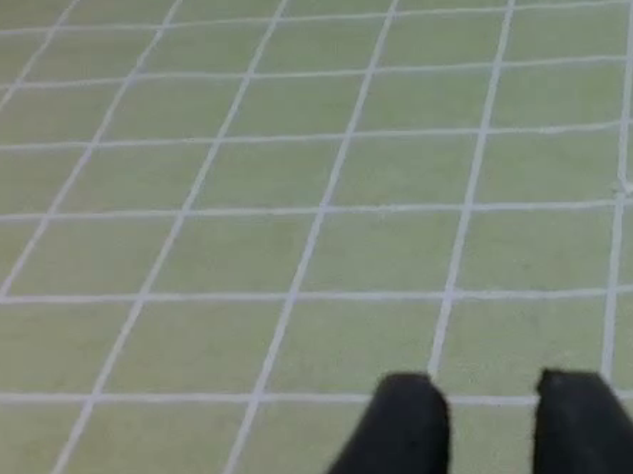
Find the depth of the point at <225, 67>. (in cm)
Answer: 44.1 centimeters
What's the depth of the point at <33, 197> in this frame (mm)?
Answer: 409 millimeters
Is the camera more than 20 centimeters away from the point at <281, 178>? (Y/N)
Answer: Y
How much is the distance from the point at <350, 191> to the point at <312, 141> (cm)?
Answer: 2.9 centimeters
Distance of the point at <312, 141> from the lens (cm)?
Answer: 40.0 centimeters
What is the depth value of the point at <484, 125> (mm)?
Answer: 388 millimeters
